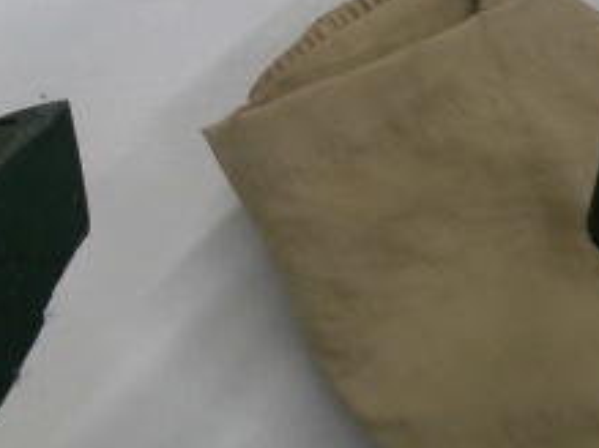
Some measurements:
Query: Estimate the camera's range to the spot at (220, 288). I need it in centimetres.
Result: 18.5 cm
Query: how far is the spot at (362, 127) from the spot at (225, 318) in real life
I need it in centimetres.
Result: 7.4 cm
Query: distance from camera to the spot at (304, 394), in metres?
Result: 0.177 m
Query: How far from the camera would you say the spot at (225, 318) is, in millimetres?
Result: 182 mm
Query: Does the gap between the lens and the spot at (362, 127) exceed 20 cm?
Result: no
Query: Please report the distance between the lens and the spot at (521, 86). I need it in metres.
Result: 0.150 m
